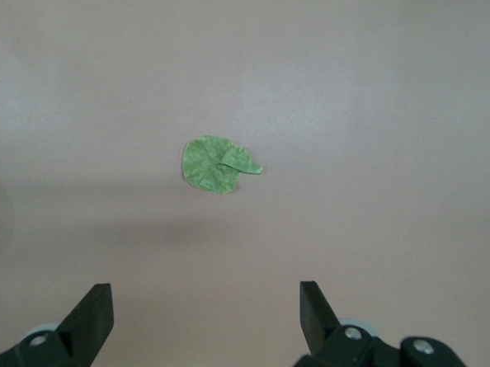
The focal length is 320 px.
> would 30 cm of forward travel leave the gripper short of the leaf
Yes.
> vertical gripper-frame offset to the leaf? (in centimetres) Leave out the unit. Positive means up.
2.6
